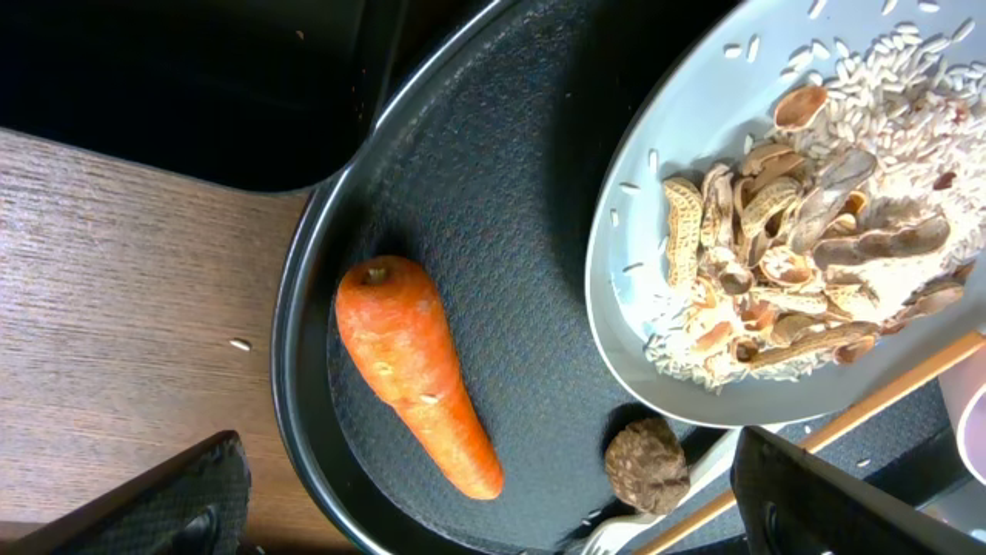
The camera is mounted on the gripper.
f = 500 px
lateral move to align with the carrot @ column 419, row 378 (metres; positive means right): -0.02
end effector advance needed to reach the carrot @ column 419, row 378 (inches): 2
